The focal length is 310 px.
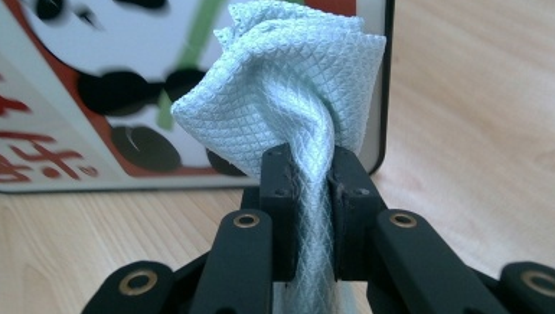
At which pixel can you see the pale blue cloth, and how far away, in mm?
(293, 88), 89 mm

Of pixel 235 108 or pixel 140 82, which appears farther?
pixel 140 82

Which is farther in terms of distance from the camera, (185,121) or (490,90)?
(490,90)

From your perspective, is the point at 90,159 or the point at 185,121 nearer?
the point at 185,121

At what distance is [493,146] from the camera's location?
0.572ft

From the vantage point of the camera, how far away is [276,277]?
80mm

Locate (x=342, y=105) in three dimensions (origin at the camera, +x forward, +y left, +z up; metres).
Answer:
(0.091, -0.019, 0.015)

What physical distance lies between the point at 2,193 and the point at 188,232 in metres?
0.163

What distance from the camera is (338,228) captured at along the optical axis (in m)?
0.080

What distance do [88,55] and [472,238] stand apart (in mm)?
202

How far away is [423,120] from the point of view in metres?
0.190

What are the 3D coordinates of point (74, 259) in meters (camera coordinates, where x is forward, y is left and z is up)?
(0.213, 0.138, -0.070)

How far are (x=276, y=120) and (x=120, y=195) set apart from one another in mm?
176

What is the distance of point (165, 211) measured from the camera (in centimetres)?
21.0

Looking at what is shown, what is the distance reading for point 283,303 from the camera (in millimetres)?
82

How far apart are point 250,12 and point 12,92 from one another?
0.145 metres

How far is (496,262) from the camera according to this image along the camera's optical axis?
0.153m

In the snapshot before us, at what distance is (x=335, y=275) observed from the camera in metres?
0.082
